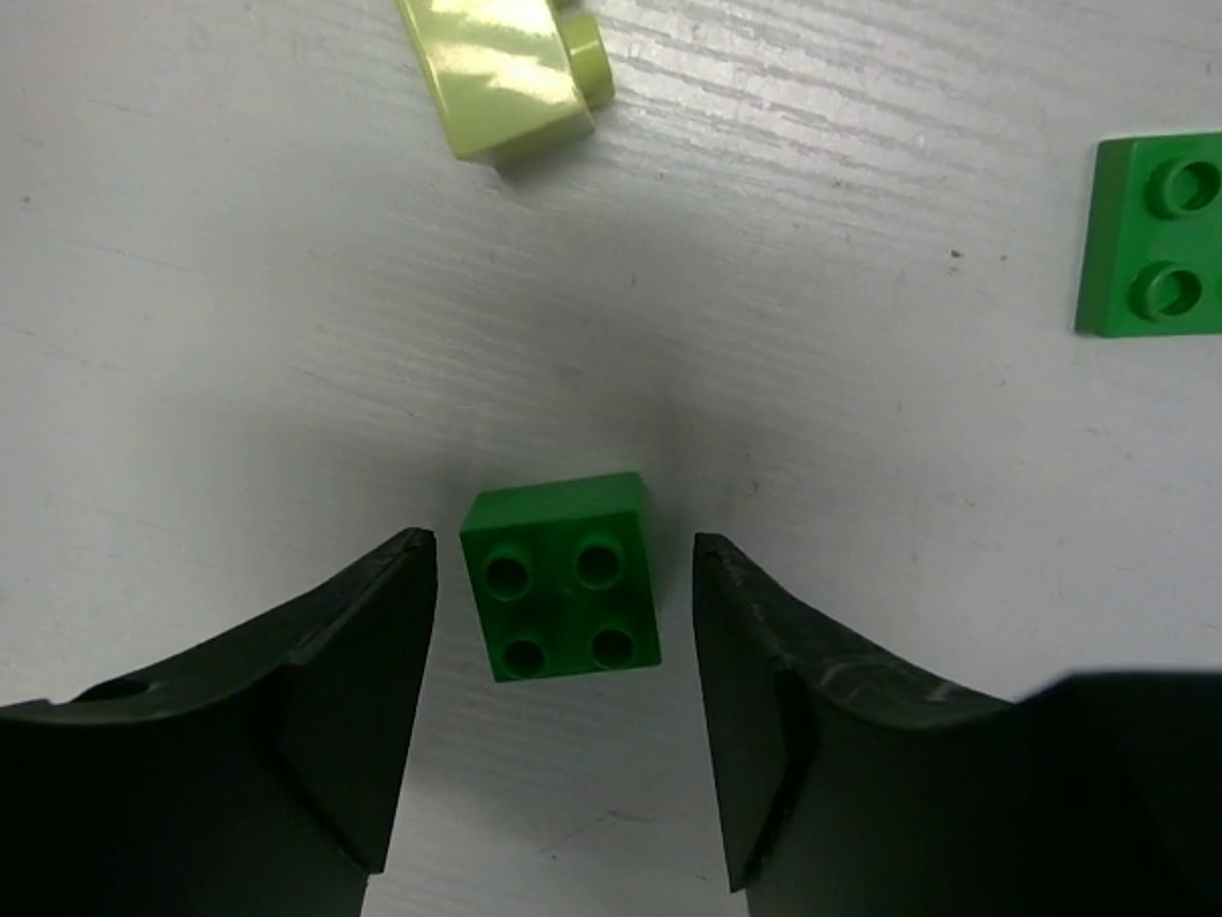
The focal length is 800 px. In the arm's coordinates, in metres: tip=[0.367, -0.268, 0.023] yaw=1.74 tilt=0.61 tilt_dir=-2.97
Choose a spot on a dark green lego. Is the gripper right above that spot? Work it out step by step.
Dark green lego: at (556, 552)
Where the gripper would land: (560, 549)
Gap right in the image ≈ 0.000 m
Gap up in the image ≈ 0.004 m
Image right, in the arm's axes = (cos(yaw), sin(yaw)) = (cos(1.74), sin(1.74)) = (-0.168, 0.986)
Image up, in the arm's axes = (-sin(yaw), cos(yaw)) = (-0.986, -0.168)
Move = gap right · image right + gap up · image up = 0.000 · (-0.168, 0.986) + 0.004 · (-0.986, -0.168) = (-0.004, -0.001) m
Goal = tip + move = (0.367, -0.268) + (-0.004, -0.001) = (0.363, -0.269) m
Distance to move = √((-0.004)² + (-0.001)²) = 0.004 m
Lined up (within 0.02 m)? 0.004 < 0.02, so yes
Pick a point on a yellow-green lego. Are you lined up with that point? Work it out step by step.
Yellow-green lego: at (516, 73)
Where the gripper would land: (560, 549)
Gap right in the image ≈ -0.004 m
Gap up in the image ≈ 0.078 m
Image right, in the arm's axes = (cos(yaw), sin(yaw)) = (cos(1.74), sin(1.74)) = (-0.168, 0.986)
Image up, in the arm's axes = (-sin(yaw), cos(yaw)) = (-0.986, -0.168)
Move = gap right · image right + gap up · image up = -0.004 · (-0.168, 0.986) + 0.078 · (-0.986, -0.168) = (-0.076, -0.017) m
Goal = tip + move = (0.367, -0.268) + (-0.076, -0.017) = (0.291, -0.285) m
Distance to move = √((-0.076)² + (-0.017)²) = 0.078 m
Lined up (within 0.02 m)? 0.078 ≥ 0.02, so no
